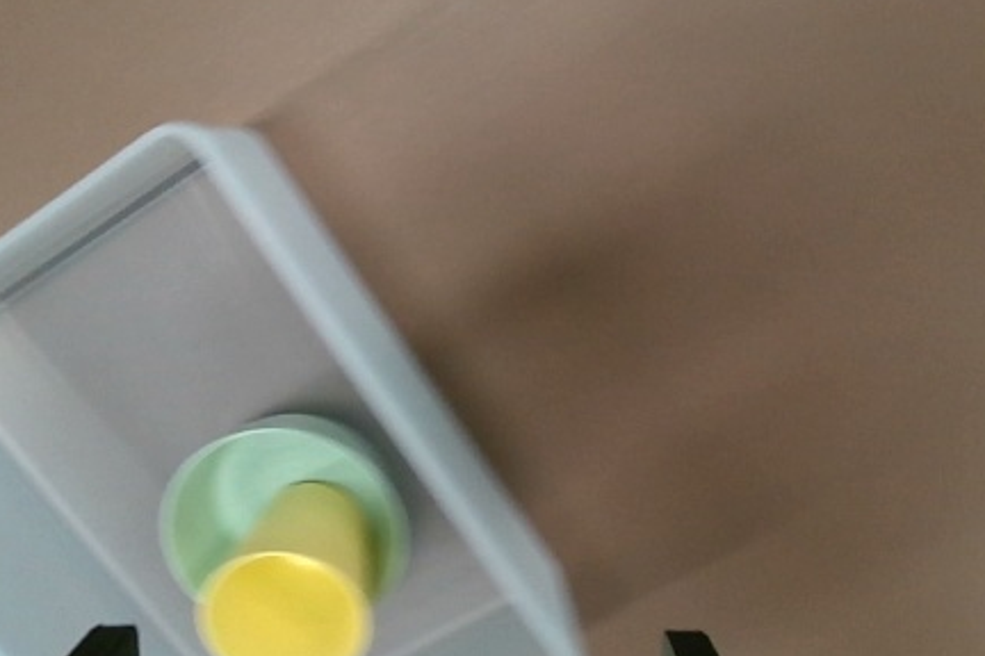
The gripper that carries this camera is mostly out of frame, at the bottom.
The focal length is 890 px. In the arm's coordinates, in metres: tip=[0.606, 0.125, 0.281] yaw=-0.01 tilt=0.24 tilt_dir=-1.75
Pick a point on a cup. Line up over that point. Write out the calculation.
Cup: pixel (283, 616)
Spot straight below the gripper: (463, 246)
Gap right in the picture: about -0.081 m
Gap up in the picture: about -0.148 m
Picture right, in the arm's axes = (cos(yaw), sin(yaw)) = (cos(-0.01), sin(-0.01)) = (1.000, -0.010)
Picture up, in the arm's axes = (-sin(yaw), cos(yaw)) = (0.010, 1.000)
Move = gap right * picture right + gap up * picture up = -0.081 * (1.000, -0.010) + (-0.148) * (0.010, 1.000) = (-0.082, -0.147) m
Target = tip + move = (0.606, 0.125) + (-0.082, -0.147) = (0.524, -0.022) m
Length of the move = sqrt((-0.082)^2 + (-0.147)^2) = 0.168 m
Lined up already (within 0.02 m)? 0.168 >= 0.02, so no
